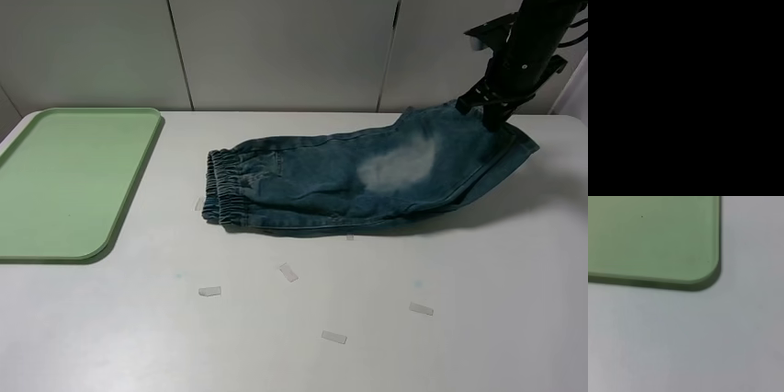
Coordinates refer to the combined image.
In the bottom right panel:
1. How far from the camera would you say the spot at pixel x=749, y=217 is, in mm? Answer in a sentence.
The spot at pixel x=749, y=217 is at a depth of 474 millimetres.
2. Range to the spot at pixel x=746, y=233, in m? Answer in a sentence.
Looking through the camera, the spot at pixel x=746, y=233 is about 0.460 metres away.
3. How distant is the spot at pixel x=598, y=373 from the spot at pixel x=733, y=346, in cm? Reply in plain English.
Straight-line distance, the spot at pixel x=733, y=346 to the spot at pixel x=598, y=373: 12.7 centimetres.
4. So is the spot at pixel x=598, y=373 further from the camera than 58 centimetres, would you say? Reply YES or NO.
NO
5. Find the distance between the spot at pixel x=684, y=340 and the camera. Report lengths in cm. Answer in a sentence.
From the lens, the spot at pixel x=684, y=340 is about 37.9 centimetres away.
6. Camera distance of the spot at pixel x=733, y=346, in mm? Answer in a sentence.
The camera is separated from the spot at pixel x=733, y=346 by 381 millimetres.
